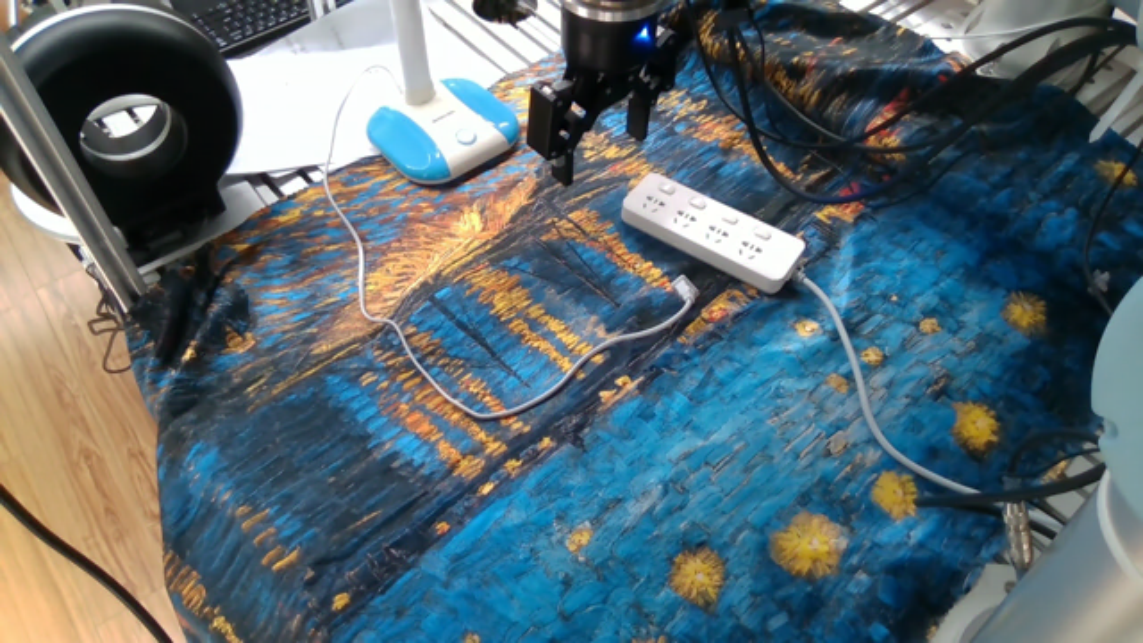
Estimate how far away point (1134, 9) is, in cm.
35.6
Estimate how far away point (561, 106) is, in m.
0.645
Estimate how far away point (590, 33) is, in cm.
61.0
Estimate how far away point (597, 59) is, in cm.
62.5
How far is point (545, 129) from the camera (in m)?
0.655
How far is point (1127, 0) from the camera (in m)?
0.355
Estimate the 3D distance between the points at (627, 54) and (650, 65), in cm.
10.8
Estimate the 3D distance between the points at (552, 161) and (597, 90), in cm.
7.4
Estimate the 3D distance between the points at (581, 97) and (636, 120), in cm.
10.3
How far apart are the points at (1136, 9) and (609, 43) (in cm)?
34.4
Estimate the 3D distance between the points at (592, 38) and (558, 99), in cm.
5.2
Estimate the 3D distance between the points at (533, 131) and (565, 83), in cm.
4.9
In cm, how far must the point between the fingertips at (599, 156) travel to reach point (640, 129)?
4.6
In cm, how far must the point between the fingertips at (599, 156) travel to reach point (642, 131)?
4.6
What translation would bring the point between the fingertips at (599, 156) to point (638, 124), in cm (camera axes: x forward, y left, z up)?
0.4, -3.6, 3.0
